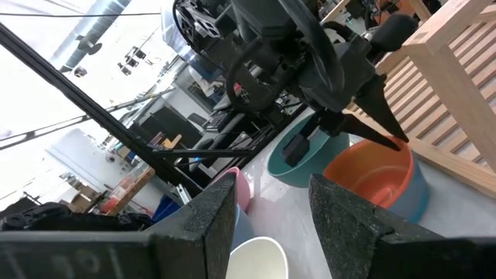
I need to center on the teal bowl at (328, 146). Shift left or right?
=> right
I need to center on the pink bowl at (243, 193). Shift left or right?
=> left
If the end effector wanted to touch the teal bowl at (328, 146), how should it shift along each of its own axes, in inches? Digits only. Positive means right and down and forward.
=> [3.7, 2.8, 8.7]
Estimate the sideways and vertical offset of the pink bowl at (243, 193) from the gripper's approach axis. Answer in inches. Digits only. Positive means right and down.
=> [-1.1, 9.0]
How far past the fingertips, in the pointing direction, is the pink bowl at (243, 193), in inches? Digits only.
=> 14.0
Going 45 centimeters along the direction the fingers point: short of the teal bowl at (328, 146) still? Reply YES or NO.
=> NO
